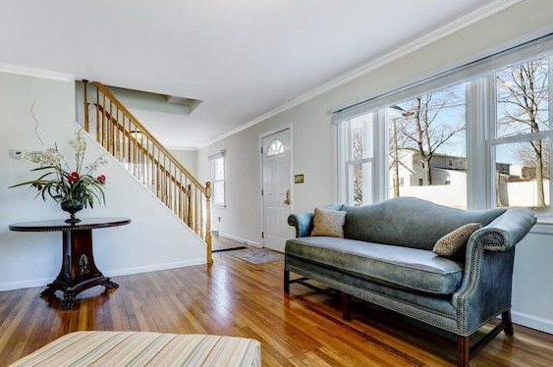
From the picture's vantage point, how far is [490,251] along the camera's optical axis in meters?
1.66

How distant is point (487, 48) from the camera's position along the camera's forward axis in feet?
7.51

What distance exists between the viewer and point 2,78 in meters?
2.98

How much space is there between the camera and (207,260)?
4093 mm

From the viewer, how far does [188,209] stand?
4486 millimetres

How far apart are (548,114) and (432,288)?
1.53 metres

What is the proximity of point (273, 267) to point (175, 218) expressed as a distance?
1.51 m

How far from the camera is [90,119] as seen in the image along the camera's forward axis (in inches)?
150

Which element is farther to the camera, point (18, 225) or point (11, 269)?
point (11, 269)

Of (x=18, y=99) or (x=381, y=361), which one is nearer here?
(x=381, y=361)

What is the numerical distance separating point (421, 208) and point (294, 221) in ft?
3.91

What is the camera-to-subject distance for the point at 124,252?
11.6 ft

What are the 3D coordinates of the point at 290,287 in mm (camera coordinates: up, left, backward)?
(-1124, -144, -3120)

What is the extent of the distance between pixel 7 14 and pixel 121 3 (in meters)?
0.95

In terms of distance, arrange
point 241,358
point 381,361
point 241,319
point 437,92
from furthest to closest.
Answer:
point 437,92, point 241,319, point 381,361, point 241,358

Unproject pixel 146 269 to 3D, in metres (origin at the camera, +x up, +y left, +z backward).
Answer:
(-1.12, 1.70, -3.66)

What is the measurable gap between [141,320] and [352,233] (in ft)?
6.86

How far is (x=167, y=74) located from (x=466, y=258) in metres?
3.34

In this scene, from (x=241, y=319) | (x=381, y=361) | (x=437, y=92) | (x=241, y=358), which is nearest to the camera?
(x=241, y=358)

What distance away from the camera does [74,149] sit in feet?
10.9

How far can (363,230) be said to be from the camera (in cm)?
292

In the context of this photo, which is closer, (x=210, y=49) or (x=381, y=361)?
(x=381, y=361)

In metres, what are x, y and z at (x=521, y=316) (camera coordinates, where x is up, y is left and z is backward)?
(-0.97, -1.77, -2.17)
